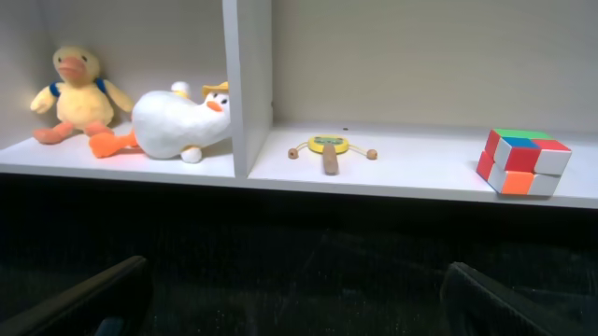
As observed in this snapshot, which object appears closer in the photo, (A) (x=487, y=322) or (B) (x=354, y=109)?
(A) (x=487, y=322)

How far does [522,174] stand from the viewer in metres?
0.28

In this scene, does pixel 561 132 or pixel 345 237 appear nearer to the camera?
pixel 345 237

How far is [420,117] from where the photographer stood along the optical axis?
44.9 centimetres

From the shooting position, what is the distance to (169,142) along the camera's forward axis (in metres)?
0.33

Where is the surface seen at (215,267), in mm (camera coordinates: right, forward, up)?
(-88, 327, -103)

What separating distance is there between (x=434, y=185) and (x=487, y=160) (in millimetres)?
64

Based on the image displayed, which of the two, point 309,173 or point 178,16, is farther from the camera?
point 178,16

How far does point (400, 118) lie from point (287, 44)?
19.4 cm

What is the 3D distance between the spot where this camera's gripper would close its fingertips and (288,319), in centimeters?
20.2

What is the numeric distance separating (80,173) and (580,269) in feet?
1.82

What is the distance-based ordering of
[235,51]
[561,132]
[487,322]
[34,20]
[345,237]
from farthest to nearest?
1. [561,132]
2. [34,20]
3. [345,237]
4. [235,51]
5. [487,322]

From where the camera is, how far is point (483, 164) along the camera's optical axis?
32.1 cm

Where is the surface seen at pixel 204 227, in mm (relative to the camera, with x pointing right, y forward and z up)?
(-118, 386, -71)

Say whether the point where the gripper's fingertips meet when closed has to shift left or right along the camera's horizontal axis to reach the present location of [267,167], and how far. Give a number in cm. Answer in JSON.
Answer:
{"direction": "left", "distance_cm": 3.3}

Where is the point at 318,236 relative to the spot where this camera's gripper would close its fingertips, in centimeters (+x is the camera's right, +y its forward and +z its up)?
(2.5, 27.3, -4.9)

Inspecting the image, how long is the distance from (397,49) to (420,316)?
328 mm

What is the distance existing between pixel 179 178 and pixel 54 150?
177 mm

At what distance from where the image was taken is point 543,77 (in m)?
0.41

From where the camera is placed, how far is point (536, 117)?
0.43 meters

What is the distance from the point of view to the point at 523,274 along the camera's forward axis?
321 millimetres

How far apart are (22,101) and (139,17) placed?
184 mm

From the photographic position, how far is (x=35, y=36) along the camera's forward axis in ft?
1.33

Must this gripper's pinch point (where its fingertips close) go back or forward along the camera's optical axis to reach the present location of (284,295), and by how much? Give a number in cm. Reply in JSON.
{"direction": "forward", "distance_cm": 19.7}

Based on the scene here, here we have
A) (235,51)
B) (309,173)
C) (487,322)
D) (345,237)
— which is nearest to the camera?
(487,322)

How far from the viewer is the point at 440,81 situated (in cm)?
42.5

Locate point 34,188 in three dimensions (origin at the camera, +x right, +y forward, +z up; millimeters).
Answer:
(-403, 465, -26)
